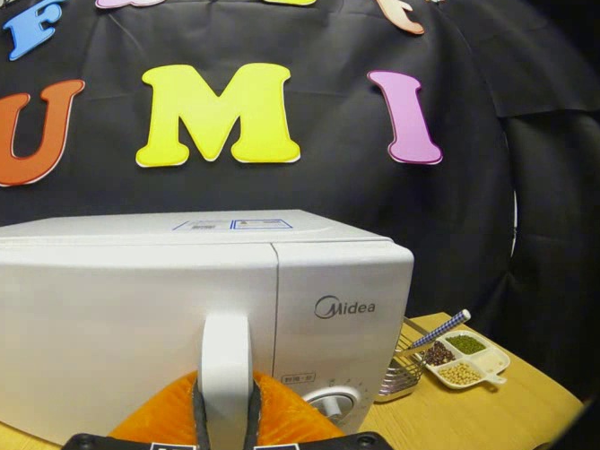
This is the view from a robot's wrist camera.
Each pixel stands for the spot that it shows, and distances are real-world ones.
The spot at x=25, y=94 from the spot at x=323, y=388, distance?
Answer:
roughly 864 mm
The spot at x=254, y=280 from the spot at x=454, y=127, distance?
Answer:
roughly 802 mm
The spot at x=312, y=43 from the spot at x=291, y=428, distance?
Answer:
roughly 861 mm
Is the spot at x=291, y=428 set back farther from the camera than the spot at x=312, y=43? Answer yes or no.
Answer:
no
How much farther away does the spot at x=25, y=94 sit than the spot at x=323, y=388?
Answer:
roughly 248 mm
